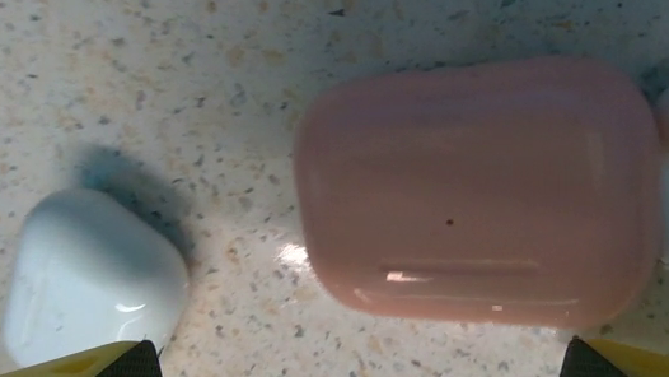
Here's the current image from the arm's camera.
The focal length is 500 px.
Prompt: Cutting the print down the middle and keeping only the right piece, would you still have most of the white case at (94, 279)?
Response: No

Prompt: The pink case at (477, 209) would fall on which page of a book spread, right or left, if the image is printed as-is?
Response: Right

